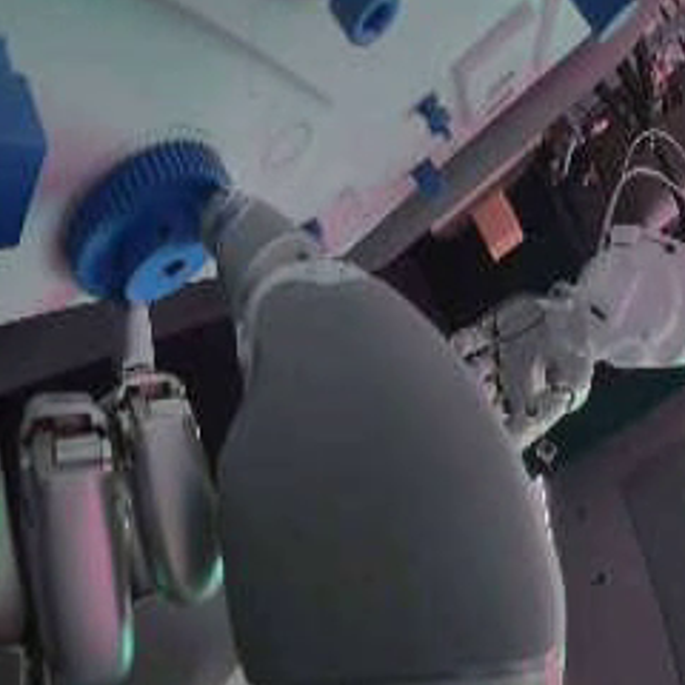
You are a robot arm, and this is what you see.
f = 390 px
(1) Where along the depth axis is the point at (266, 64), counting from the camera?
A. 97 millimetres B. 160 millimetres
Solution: A
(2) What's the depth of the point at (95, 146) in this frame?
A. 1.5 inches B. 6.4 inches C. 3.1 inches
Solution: C
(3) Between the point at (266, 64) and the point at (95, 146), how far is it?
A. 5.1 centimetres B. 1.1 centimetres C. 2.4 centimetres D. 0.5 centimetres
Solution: A
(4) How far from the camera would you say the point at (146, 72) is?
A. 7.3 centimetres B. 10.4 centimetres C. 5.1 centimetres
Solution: A
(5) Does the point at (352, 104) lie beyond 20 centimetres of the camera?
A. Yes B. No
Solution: B
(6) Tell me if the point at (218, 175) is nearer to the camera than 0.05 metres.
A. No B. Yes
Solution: A
